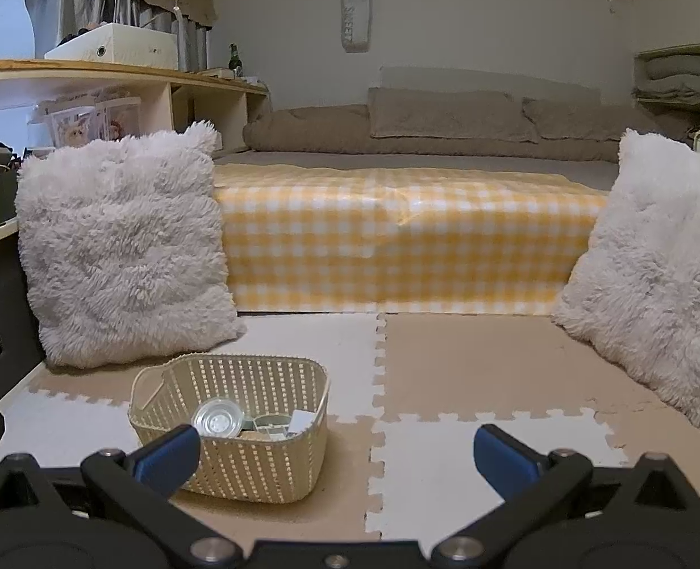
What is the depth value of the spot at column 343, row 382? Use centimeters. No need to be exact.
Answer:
57 cm
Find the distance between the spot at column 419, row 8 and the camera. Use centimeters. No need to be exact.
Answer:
177 cm
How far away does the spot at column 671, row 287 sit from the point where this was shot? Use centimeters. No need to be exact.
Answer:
45 cm
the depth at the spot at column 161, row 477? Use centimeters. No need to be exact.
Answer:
10 cm
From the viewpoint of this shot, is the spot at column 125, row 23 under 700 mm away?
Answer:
no
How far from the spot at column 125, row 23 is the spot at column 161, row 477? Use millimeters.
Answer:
1653 mm
